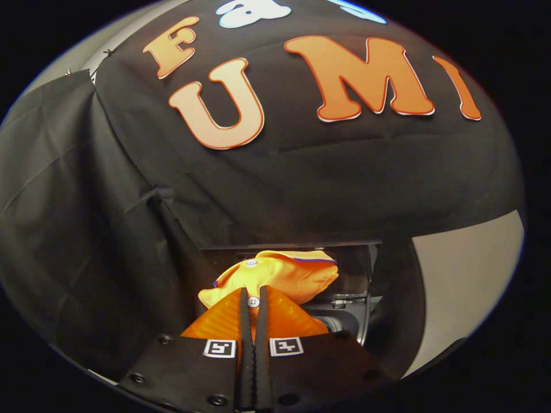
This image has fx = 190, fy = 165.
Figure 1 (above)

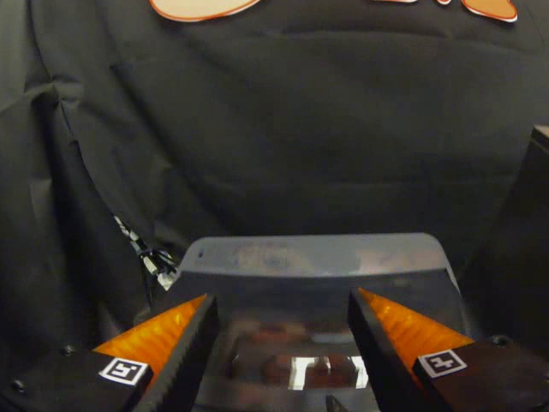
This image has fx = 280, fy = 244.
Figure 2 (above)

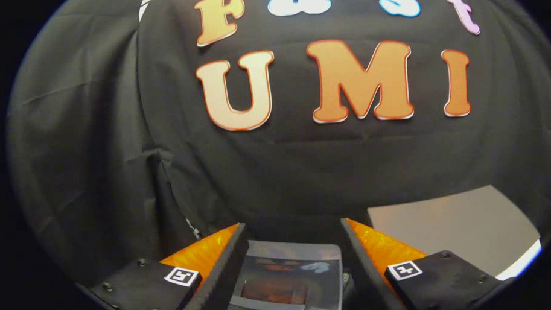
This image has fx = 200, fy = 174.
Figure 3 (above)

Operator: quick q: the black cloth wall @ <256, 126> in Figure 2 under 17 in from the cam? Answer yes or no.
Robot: No
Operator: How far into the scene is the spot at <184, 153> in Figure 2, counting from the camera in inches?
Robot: I'd estimate 27.0 in.
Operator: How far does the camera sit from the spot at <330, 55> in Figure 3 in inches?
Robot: 23.4 in.
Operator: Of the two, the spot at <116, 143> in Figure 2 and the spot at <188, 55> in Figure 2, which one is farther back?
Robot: I'd go with the spot at <116, 143> in Figure 2.
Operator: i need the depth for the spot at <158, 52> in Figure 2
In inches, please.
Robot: Roughly 20.0 in.
